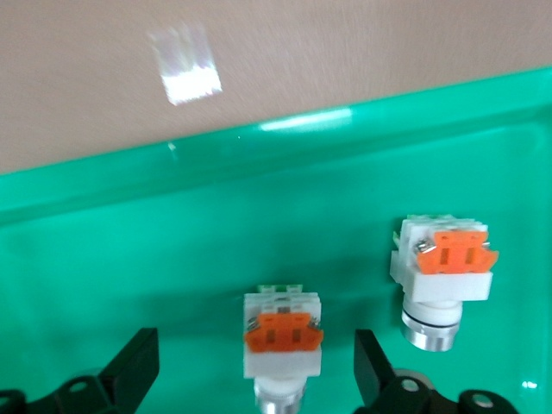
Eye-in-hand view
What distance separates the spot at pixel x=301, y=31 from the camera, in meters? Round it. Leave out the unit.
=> 0.15
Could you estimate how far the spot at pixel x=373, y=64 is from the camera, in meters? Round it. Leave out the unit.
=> 0.15
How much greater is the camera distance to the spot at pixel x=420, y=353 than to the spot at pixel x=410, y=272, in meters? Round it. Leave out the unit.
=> 0.04
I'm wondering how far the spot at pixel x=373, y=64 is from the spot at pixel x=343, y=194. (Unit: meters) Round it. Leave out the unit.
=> 0.06
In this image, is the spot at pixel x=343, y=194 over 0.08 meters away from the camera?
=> yes
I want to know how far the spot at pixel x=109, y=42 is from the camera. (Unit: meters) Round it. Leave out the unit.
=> 0.14
